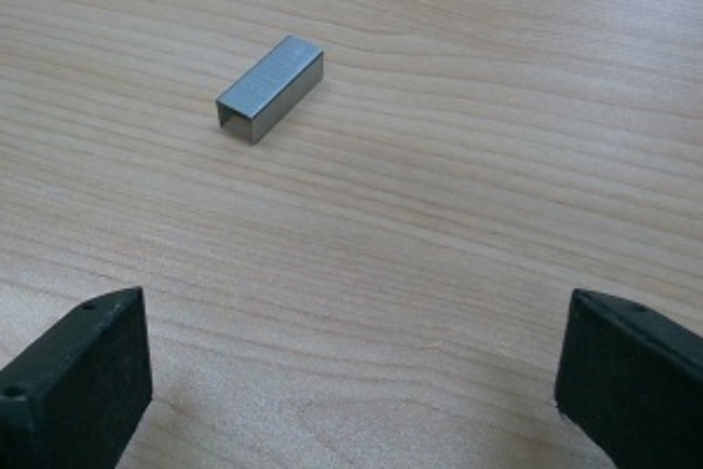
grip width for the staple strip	15 millimeters
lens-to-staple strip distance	140 millimeters
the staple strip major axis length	37 millimeters
